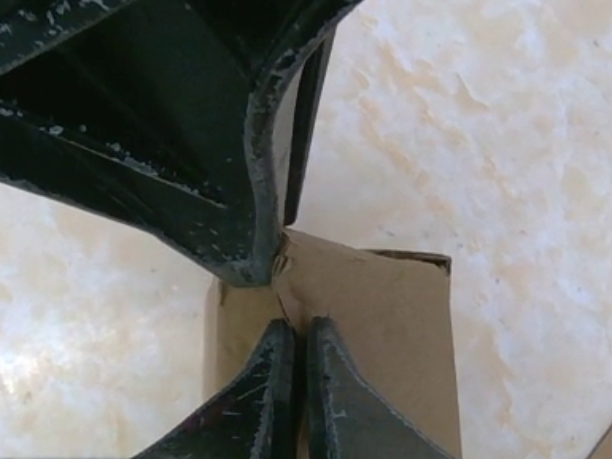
Q: In terms of depth, which comes first from the camera: the point at 499,224 or the point at 266,394?
[A] the point at 499,224
[B] the point at 266,394
A: B
Q: What's the length of the vector from the point at 205,145 to the point at 266,394?
[A] 5.6 in
[B] 1.7 in
[C] 3.0 in
[D] 0.9 in
A: B
Q: Need to know the nearer one: the point at 161,135 or the point at 210,283.
[A] the point at 161,135
[B] the point at 210,283
A: A
